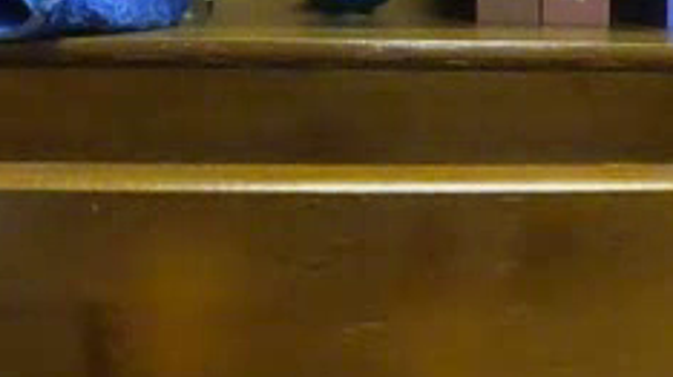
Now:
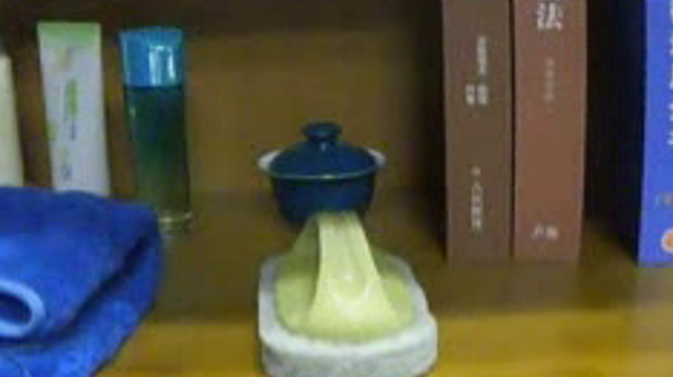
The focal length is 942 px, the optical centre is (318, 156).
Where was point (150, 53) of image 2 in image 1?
out of view
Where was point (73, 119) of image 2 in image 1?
out of view
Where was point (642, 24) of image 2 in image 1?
out of view
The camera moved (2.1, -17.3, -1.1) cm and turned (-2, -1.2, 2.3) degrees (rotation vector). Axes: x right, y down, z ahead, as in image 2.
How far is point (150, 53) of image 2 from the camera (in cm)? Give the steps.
Match in image 1: out of view, so can't triangulate
Depth by eye ≈ 53.9 cm
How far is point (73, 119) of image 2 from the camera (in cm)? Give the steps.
Match in image 1: out of view, so can't triangulate
Depth by eye ≈ 56.3 cm
